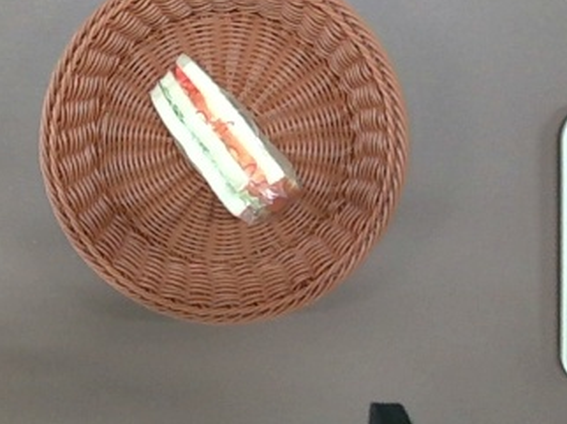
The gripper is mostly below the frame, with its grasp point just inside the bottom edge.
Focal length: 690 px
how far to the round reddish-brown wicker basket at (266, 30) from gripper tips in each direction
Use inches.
2.0 in right, 4.7 in up, 16.9 in forward
